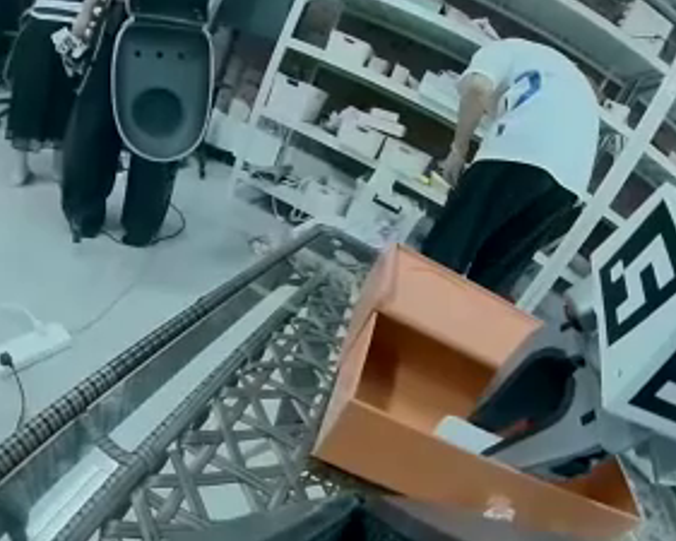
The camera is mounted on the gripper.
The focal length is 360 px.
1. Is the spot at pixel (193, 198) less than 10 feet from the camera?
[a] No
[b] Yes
b
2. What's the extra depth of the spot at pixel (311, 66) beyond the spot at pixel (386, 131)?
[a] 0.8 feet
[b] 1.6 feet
b
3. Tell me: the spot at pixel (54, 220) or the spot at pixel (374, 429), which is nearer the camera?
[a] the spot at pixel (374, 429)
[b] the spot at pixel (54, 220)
a
